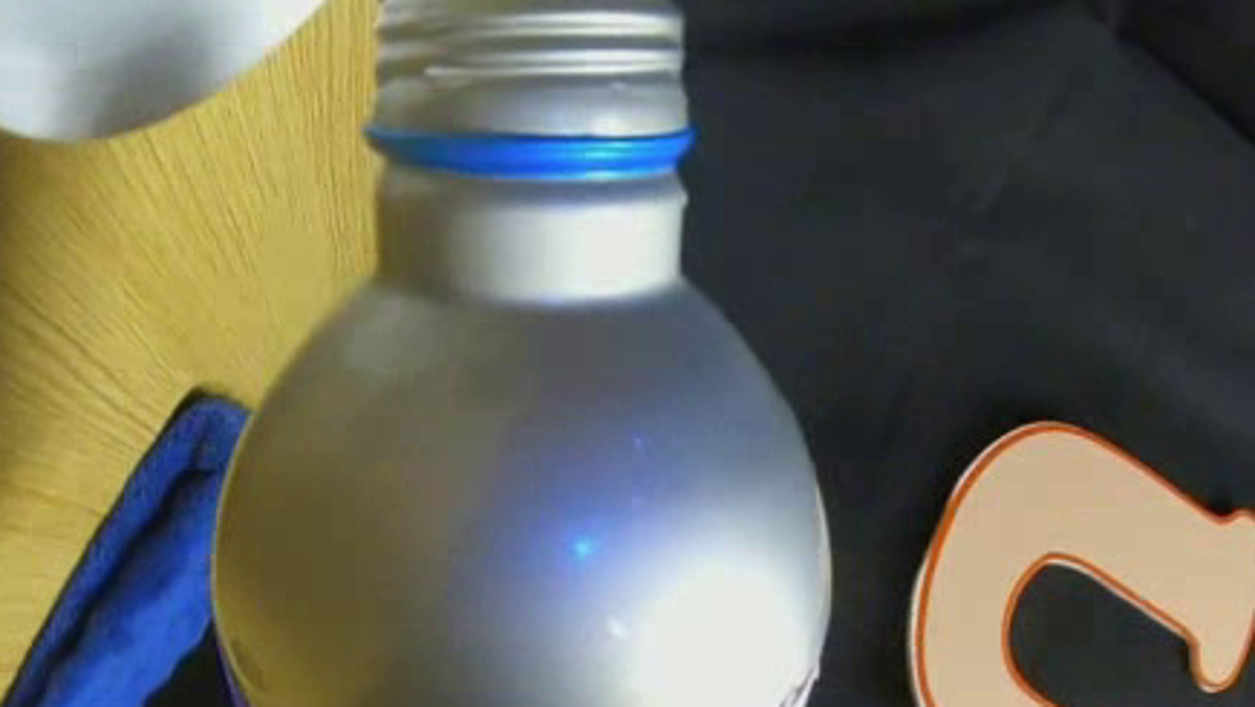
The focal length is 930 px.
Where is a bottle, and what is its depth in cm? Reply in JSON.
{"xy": [526, 515], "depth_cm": 7.0}
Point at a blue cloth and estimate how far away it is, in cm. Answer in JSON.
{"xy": [128, 621], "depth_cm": 31.9}
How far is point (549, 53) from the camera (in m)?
0.068
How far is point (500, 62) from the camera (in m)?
0.069
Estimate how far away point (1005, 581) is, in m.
0.515
